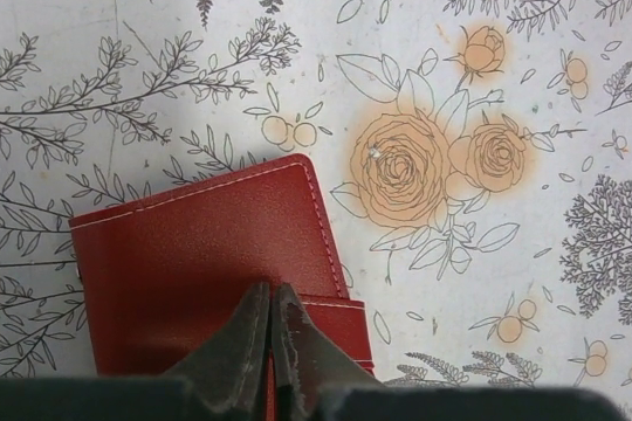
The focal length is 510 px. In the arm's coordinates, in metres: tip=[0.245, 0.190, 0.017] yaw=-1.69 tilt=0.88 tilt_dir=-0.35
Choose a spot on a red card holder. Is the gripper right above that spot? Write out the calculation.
Red card holder: pixel (176, 248)
Spot straight below the gripper: (256, 288)
Error right in the image ≈ -0.027 m
Error up in the image ≈ 0.014 m
Image right, in the arm's axes = (cos(yaw), sin(yaw)) = (cos(-1.69), sin(-1.69)) = (-0.119, -0.993)
Image up, in the arm's axes = (-sin(yaw), cos(yaw)) = (0.993, -0.119)
Move = error right * image right + error up * image up = -0.027 * (-0.119, -0.993) + 0.014 * (0.993, -0.119) = (0.017, 0.025) m
New position = tip + move = (0.245, 0.190) + (0.017, 0.025) = (0.262, 0.215) m
Length of the move = sqrt(0.017^2 + 0.025^2) = 0.030 m
Lined up (within 0.02 m)? 0.030 >= 0.02, so no
